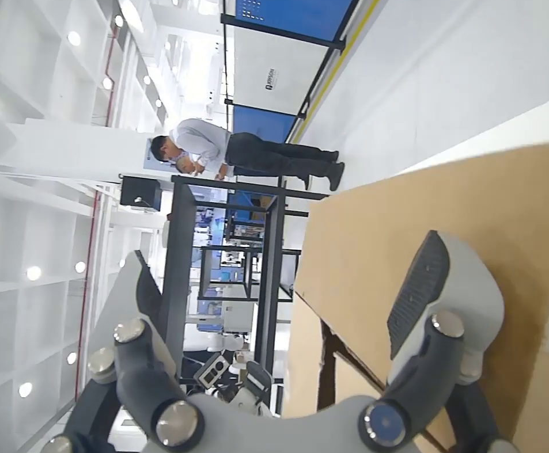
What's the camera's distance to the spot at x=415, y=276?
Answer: about 0.100 metres
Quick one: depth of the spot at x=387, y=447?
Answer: about 0.060 metres
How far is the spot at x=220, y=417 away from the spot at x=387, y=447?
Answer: about 0.039 metres
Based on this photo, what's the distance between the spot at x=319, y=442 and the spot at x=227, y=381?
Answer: about 0.544 metres
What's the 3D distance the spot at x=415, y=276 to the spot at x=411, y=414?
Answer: about 0.048 metres
